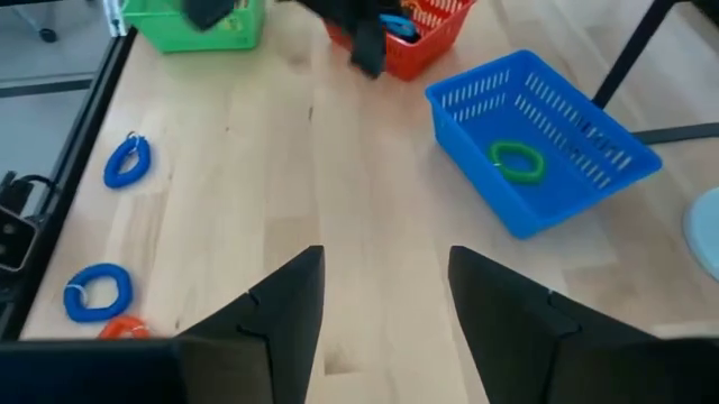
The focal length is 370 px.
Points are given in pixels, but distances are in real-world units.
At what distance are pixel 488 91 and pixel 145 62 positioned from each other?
40.8 centimetres

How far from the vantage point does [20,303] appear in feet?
0.96

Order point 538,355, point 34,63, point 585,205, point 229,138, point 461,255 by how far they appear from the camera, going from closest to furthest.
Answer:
1. point 538,355
2. point 461,255
3. point 585,205
4. point 229,138
5. point 34,63

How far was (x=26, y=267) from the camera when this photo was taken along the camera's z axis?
0.975 feet

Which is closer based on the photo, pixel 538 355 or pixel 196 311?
pixel 538 355

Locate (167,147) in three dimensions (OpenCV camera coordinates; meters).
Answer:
(-0.195, -0.053, 0.373)

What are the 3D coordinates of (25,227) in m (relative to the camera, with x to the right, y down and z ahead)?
(-0.277, 0.024, 0.301)

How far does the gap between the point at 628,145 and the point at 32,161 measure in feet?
6.46

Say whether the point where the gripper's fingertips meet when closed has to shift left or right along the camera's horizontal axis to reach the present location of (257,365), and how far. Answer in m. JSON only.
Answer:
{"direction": "left", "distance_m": 0.025}

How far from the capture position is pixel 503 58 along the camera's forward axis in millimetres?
329

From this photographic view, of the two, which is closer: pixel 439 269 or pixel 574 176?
pixel 439 269

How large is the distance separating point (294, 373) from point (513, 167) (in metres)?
0.31

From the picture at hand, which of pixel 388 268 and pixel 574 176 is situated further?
pixel 574 176

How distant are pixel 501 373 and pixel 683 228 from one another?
32.0cm

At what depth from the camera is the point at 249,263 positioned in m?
0.30

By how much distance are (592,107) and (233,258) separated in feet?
1.05

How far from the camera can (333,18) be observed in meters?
0.23

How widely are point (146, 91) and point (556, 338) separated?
481mm

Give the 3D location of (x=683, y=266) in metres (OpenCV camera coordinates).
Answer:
(0.251, 0.052, 0.279)

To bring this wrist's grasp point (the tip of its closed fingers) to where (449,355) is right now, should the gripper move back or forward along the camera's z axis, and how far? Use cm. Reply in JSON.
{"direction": "forward", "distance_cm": 14.6}

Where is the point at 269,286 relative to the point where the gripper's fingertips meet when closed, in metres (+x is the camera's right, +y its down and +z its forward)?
(-0.029, 0.000, -0.033)

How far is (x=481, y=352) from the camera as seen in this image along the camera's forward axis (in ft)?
0.28

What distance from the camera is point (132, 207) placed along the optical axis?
337 millimetres

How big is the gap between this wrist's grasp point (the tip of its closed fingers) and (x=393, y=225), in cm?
20.4

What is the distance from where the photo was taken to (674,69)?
0.39 metres

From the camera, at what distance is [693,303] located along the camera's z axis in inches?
10.40

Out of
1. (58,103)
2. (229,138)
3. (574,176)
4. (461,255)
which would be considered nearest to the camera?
(461,255)
